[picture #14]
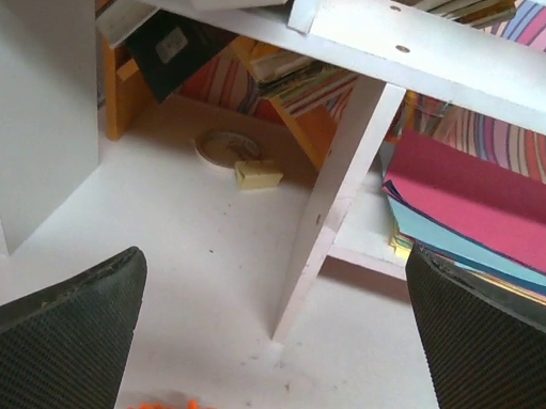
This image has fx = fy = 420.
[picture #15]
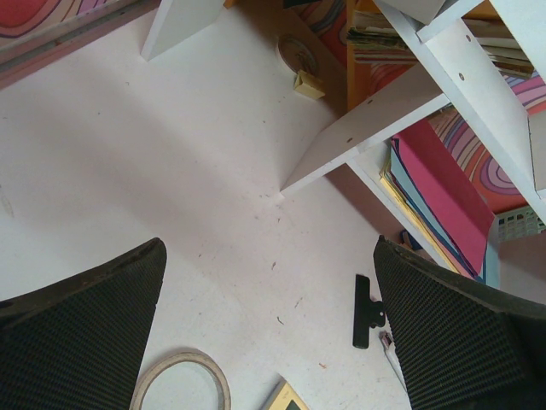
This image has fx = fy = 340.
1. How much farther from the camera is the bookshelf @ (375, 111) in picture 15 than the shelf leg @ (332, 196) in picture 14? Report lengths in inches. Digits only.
5.0
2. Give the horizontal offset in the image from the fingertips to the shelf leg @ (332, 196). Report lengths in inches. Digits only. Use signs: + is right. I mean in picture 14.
+1.4
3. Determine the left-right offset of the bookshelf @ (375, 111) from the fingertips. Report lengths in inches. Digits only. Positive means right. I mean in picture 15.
+4.9
